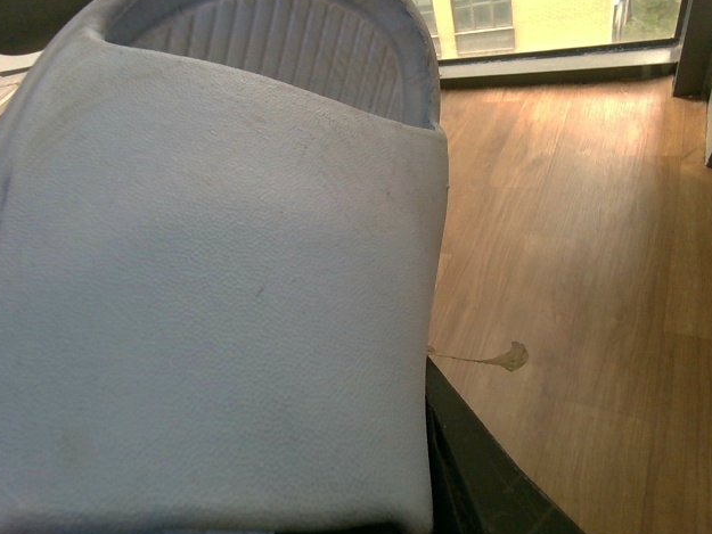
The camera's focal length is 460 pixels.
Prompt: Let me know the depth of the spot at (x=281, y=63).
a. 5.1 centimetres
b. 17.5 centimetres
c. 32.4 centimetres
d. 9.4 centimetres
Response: d

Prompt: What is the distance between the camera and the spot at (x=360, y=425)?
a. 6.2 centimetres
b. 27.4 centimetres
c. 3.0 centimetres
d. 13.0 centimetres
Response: a

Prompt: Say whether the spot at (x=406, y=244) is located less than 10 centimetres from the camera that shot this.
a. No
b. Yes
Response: b

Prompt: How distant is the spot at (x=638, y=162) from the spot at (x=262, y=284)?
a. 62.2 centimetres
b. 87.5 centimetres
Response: b

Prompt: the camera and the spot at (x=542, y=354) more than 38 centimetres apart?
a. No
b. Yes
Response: b

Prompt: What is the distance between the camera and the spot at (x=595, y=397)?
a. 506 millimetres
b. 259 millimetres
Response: a

